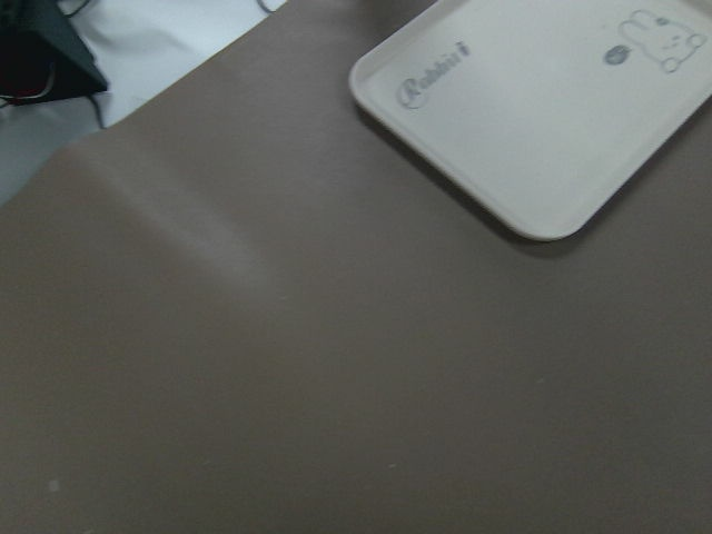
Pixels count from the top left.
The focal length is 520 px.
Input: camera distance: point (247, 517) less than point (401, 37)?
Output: Yes
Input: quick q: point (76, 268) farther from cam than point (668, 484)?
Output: Yes
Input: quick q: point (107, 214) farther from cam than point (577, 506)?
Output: Yes
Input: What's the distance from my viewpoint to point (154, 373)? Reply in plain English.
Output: 35.2 cm from the camera.
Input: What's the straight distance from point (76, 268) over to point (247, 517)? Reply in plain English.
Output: My estimate is 21.9 cm.
